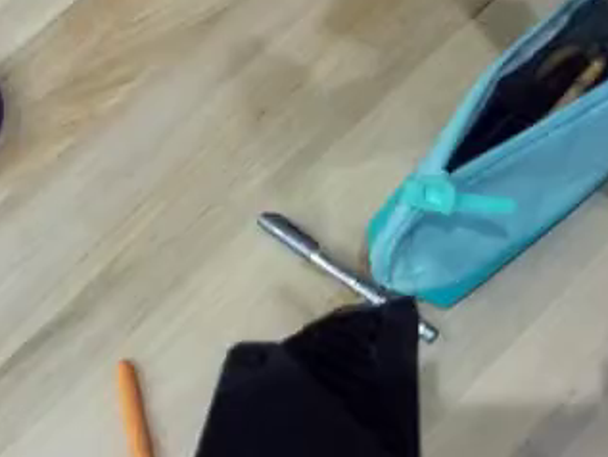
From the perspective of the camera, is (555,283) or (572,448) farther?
(555,283)

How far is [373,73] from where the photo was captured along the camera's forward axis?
50.1cm

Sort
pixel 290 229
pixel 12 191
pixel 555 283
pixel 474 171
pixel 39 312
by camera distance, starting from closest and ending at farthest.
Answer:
1. pixel 474 171
2. pixel 555 283
3. pixel 290 229
4. pixel 39 312
5. pixel 12 191

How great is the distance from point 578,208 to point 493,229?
0.085 metres

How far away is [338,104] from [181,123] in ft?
0.368

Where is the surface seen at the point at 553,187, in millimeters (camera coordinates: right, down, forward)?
(146, -25, 394)

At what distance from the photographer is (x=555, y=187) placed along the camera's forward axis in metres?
0.395

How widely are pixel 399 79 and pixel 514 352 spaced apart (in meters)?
0.207

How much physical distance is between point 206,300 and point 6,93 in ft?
0.731

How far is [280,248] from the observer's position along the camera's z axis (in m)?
0.475

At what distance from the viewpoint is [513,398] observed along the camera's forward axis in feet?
1.354

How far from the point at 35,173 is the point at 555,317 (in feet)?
1.217

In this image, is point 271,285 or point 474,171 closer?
point 474,171

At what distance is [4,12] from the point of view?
57.8 centimetres

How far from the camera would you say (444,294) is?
42.3 centimetres

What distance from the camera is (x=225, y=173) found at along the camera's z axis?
0.500 m

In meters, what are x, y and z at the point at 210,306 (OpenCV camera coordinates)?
(-0.060, 0.051, 0.472)

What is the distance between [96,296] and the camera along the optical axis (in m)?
0.491

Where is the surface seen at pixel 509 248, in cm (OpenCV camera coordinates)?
(12.6, 1.2, 41.7)

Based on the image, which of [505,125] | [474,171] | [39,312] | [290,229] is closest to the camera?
[474,171]

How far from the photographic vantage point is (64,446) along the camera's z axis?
1.521 ft

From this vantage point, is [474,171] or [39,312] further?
[39,312]
